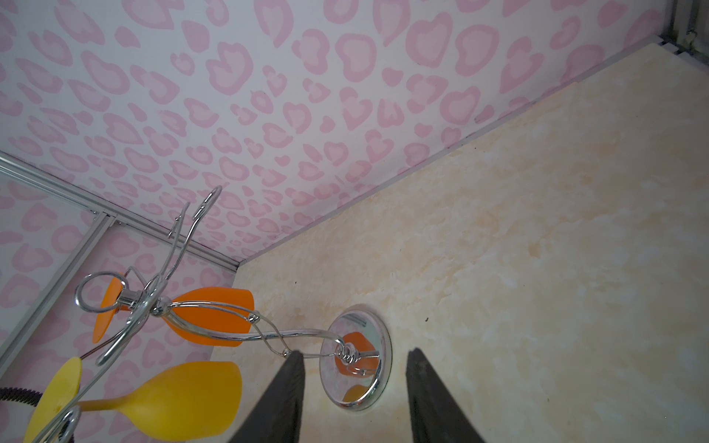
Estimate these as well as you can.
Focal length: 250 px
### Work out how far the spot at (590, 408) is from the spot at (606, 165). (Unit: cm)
About 27.7 cm

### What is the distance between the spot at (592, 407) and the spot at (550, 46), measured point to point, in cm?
About 47.2 cm

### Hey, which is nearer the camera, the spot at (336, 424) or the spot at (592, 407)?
The spot at (592, 407)

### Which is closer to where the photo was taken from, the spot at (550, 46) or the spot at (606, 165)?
The spot at (606, 165)

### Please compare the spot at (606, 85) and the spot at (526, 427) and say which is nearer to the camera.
The spot at (526, 427)

